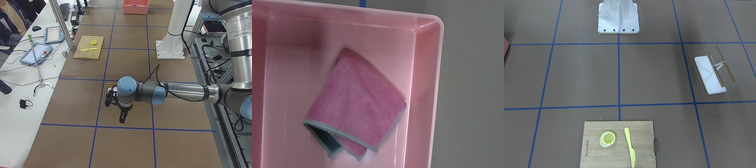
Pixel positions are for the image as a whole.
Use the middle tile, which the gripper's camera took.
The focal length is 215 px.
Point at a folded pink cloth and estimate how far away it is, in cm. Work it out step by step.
Pixel: (355, 107)
Endpoints: (327, 152), (379, 72)
Span in pixels = √((379 - 327)² + (152 - 72)²) = 95 px
Physical span ≈ 14.4 cm
Distance from the camera = focal length × physical span / span in pixels = 215 × 14.4 / 95 = 32.6 cm
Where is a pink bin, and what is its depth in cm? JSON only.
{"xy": [426, 85], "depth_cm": 28.3}
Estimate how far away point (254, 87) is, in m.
0.30
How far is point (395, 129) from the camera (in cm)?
35.1
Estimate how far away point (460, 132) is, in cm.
36.9
